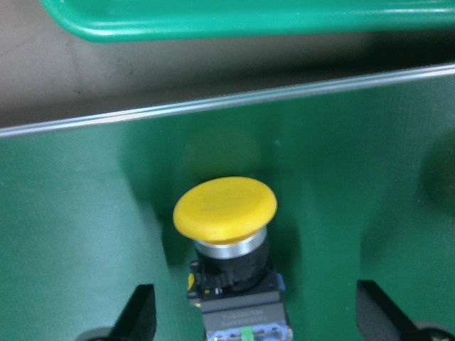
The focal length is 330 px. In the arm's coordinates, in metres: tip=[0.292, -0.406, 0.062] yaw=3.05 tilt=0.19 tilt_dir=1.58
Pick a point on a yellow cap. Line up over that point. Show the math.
Yellow cap: at (225, 209)
Spot straight below the gripper: (254, 291)
Offset right in the image ≈ -0.014 m
Offset up in the image ≈ 0.051 m
Image right, in the arm's axes = (cos(yaw), sin(yaw)) = (cos(3.05), sin(3.05)) = (-0.996, 0.091)
Image up, in the arm's axes = (-sin(yaw), cos(yaw)) = (-0.091, -0.996)
Move = offset right × image right + offset up × image up = -0.014 × (-0.996, 0.091) + 0.051 × (-0.091, -0.996) = (0.009, -0.052) m
New position = tip + move = (0.292, -0.406) + (0.009, -0.052) = (0.301, -0.458) m
Length of the move = √(0.009² + (-0.052)²) = 0.053 m
Lined up to begin with (within 0.02 m)? 0.053 ≥ 0.02, so no
